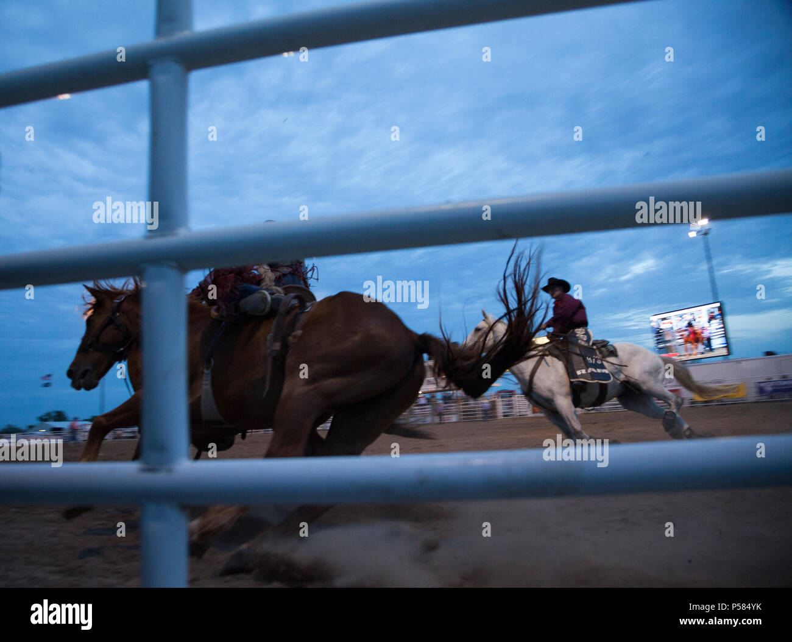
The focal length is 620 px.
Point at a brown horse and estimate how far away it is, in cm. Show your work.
Location: (314, 374)
Edge pixels: (73, 386), (529, 348)
Apparent span = sqrt((529 - 73)^2 + (386 - 348)^2) = 458 px
True span ≈ 245.8 cm
Distance from the camera = focal length * true span / apparent span = 620 * 245.8 / 458 = 332.7 cm
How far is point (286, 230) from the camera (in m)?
1.420
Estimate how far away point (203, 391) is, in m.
3.591
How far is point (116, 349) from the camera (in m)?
4.393
